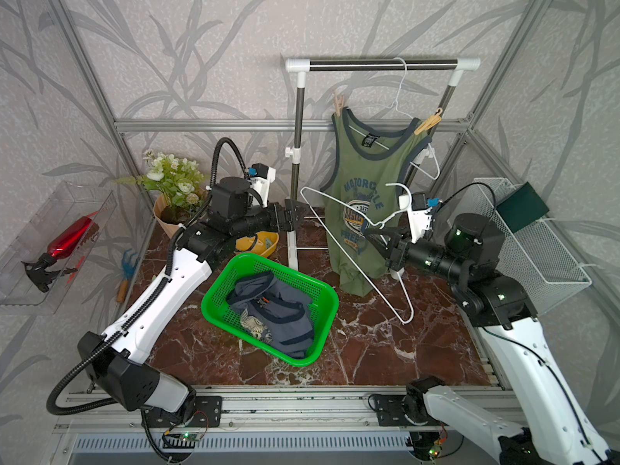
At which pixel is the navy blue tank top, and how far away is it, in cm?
(279, 314), 81.4 cm
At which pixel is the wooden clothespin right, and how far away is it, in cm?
(434, 119), 64.6 cm
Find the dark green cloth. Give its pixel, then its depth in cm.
(523, 207), 73.5 cm
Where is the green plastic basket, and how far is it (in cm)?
(323, 298), 88.5 cm
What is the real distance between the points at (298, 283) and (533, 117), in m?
0.788
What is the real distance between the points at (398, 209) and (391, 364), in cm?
53.0
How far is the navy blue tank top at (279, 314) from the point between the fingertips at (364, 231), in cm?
35.9
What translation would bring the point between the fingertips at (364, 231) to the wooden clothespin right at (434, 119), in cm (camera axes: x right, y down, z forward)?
16.9, -25.2, 3.4
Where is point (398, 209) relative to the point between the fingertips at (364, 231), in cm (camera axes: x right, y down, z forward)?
4.2, -4.0, -7.6
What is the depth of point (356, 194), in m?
0.905
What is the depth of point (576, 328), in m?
0.646
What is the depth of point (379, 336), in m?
0.885
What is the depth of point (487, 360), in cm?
85.9
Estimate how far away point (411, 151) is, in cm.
69.9
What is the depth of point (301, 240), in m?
1.126
